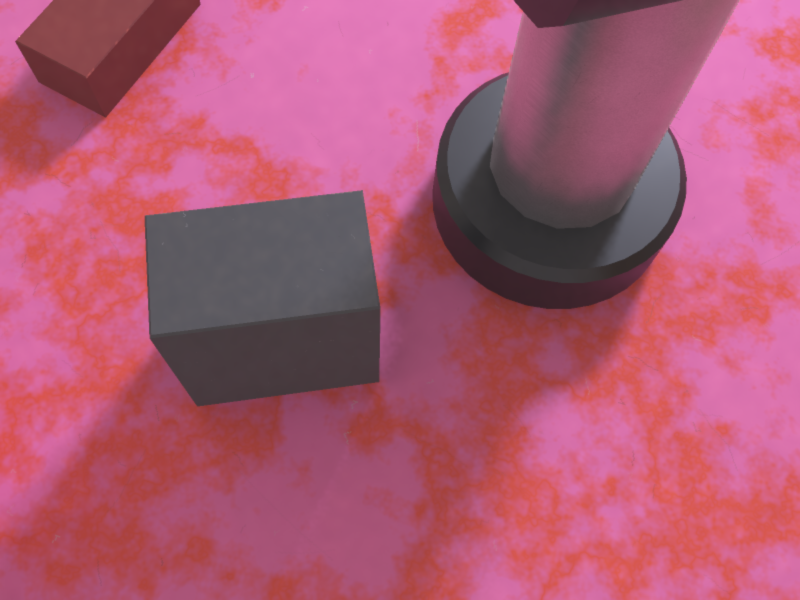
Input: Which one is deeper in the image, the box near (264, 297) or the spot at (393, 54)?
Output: spot at (393, 54)
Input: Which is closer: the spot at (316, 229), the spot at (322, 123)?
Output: spot at (316, 229)
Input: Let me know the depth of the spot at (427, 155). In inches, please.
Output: 15
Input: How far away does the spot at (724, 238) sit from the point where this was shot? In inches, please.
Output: 15
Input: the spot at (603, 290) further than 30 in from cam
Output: No.
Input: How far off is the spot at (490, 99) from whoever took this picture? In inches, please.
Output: 14
